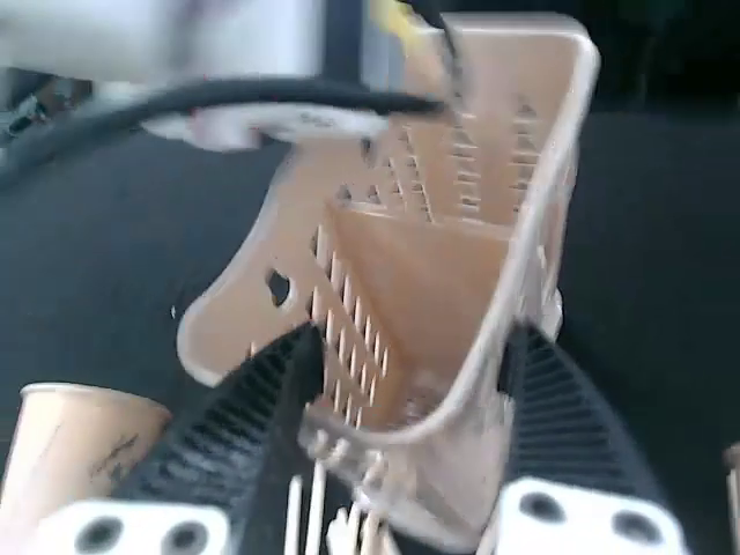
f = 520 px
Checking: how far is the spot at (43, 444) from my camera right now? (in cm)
About 24.7 centimetres from the camera.
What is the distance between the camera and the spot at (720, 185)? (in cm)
Approximately 27.8 centimetres.
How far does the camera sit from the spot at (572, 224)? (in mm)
The camera is 293 millimetres from the spot at (572, 224).
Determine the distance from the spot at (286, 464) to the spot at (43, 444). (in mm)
I'd say 201 millimetres.
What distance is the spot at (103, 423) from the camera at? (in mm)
260 millimetres.
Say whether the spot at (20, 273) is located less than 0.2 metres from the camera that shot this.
no
